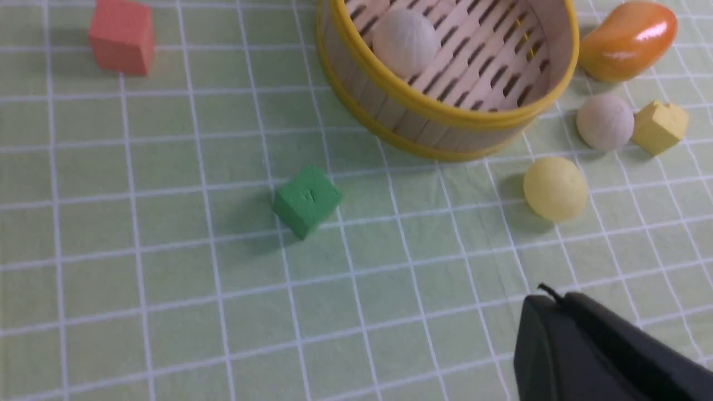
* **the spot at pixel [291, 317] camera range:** 35.5 cm
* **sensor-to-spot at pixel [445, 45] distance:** 44.9 cm
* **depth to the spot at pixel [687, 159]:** 51.6 cm
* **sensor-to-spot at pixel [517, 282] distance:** 41.2 cm
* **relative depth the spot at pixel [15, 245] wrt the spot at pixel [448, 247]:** -8.2 cm
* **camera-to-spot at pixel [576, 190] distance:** 41.7 cm
